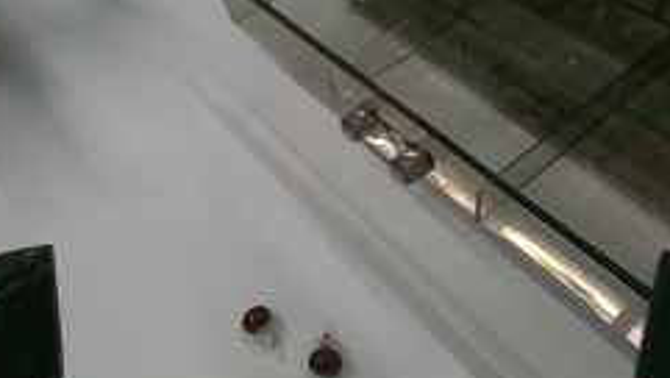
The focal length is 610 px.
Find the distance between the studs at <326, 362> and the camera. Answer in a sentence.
The studs at <326, 362> sits 19.9 centimetres from the camera.
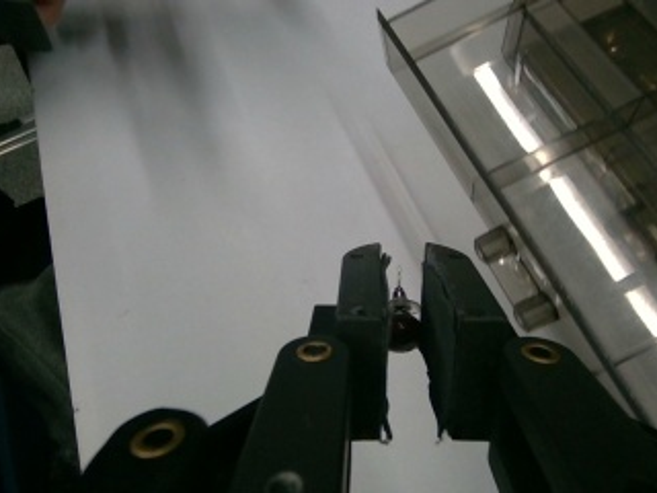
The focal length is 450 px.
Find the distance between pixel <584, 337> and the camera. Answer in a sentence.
Pixel <584, 337> sits 11.7 centimetres from the camera.
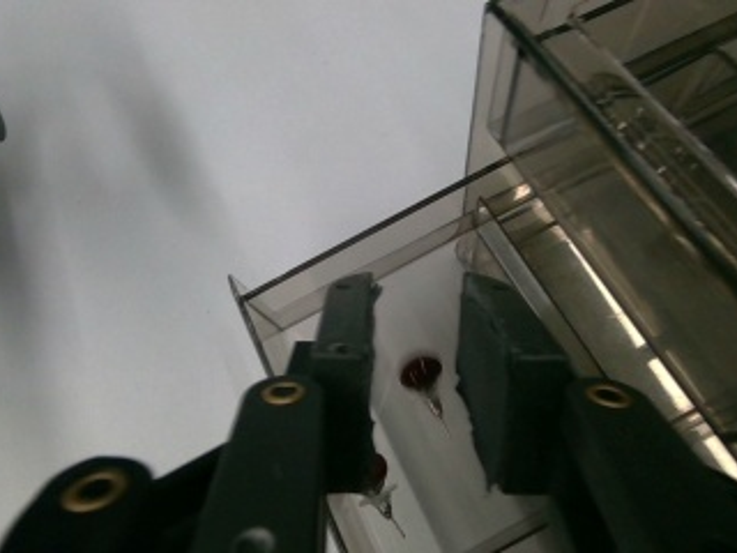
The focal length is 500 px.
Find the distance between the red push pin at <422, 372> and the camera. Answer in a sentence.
The red push pin at <422, 372> sits 17.0 centimetres from the camera.
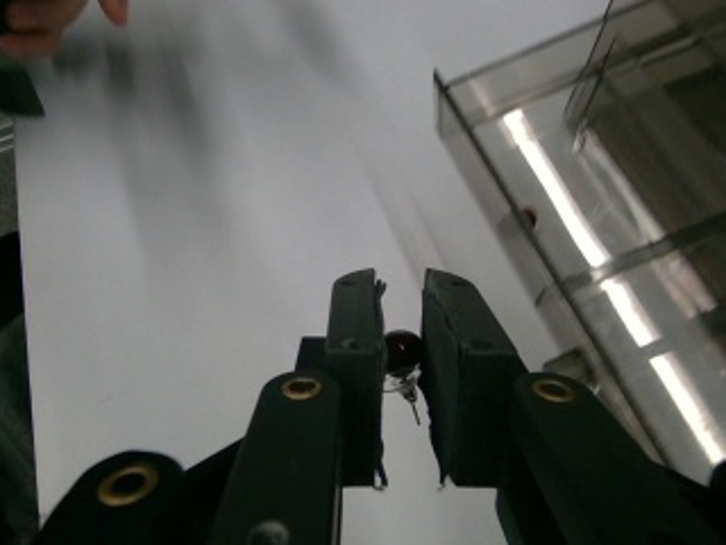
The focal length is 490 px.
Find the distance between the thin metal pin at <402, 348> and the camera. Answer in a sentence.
The thin metal pin at <402, 348> sits 9.2 centimetres from the camera.
